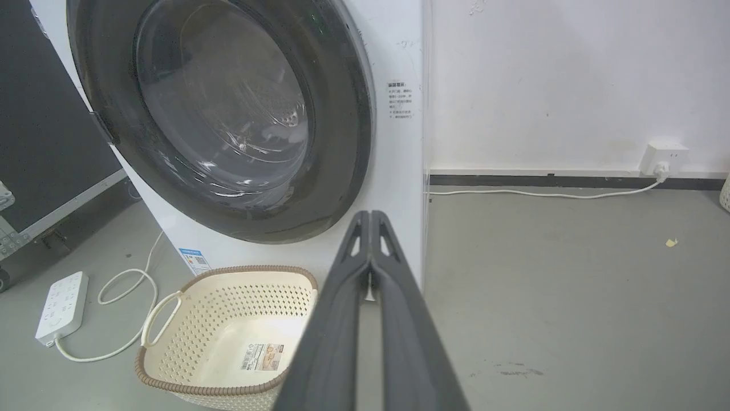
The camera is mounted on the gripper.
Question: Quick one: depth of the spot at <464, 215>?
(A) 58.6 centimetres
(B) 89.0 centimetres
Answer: (B)

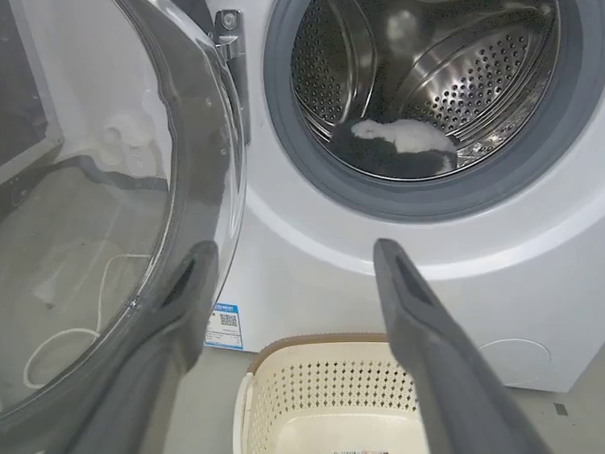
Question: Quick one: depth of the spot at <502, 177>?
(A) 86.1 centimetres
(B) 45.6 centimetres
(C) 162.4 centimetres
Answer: (B)

